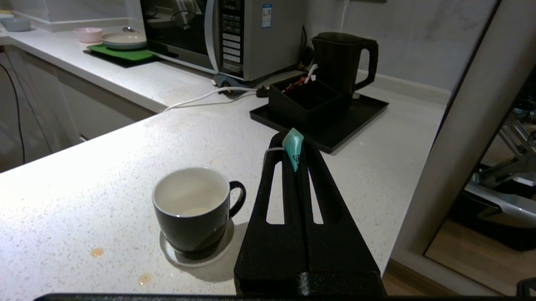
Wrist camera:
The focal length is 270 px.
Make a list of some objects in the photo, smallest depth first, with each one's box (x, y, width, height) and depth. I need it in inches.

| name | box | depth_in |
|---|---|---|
| black and white mug | [152, 167, 94, 92] | 13.4 |
| white coaster | [160, 219, 74, 49] | 14.2 |
| black electric kettle | [312, 32, 66, 63] | 27.9 |
| black box | [268, 74, 82, 56] | 28.4 |
| black tray | [250, 95, 139, 58] | 30.5 |
| silver microwave oven | [141, 0, 165, 81] | 30.6 |
| black tray | [82, 49, 79, 19] | 39.9 |
| green cutting board | [87, 44, 67, 17] | 40.6 |
| white plate | [101, 33, 46, 17] | 44.8 |
| pink bowl | [73, 28, 30, 15] | 48.0 |
| gray bowl | [0, 18, 31, 14] | 52.0 |

